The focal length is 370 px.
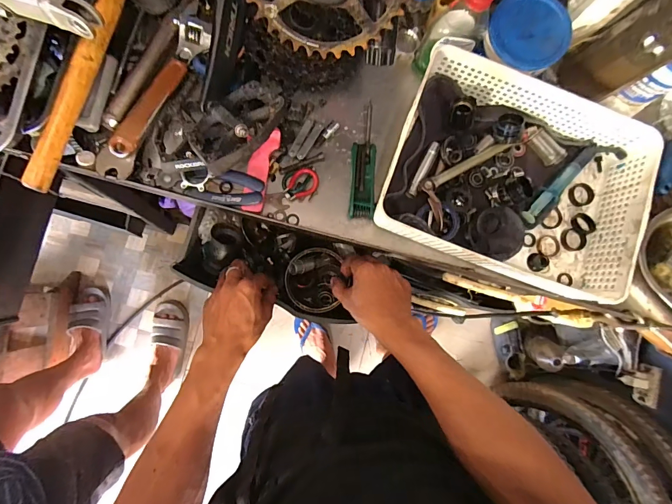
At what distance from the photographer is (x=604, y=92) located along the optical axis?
0.503 metres

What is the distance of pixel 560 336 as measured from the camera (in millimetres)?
1182

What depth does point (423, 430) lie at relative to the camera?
1.448 feet

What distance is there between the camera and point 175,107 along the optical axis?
493 mm

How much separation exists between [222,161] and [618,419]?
1.171m

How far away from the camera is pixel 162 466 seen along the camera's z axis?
363 millimetres

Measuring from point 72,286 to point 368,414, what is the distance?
1255mm

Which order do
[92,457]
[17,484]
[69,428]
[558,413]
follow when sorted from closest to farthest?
[17,484]
[92,457]
[69,428]
[558,413]

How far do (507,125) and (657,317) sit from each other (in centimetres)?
37.3

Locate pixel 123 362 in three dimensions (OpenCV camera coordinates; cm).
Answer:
(-75.0, 38.9, 128.8)

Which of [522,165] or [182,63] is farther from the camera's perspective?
[522,165]

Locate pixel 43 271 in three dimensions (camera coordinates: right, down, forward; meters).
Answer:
(-0.988, 0.065, 1.237)

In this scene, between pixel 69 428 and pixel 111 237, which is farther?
pixel 111 237

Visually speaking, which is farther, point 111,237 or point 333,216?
point 111,237

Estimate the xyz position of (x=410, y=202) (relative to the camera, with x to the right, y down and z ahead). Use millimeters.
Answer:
(104, -69, 511)

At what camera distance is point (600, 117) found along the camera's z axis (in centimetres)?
49.2

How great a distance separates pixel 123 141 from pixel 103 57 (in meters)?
0.102

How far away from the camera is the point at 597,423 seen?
0.939 m

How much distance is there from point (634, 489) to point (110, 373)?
1.531m

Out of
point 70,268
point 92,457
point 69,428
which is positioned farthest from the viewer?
point 70,268

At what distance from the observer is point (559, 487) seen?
0.315 m

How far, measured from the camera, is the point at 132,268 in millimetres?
1298

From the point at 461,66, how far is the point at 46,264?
140.7 cm
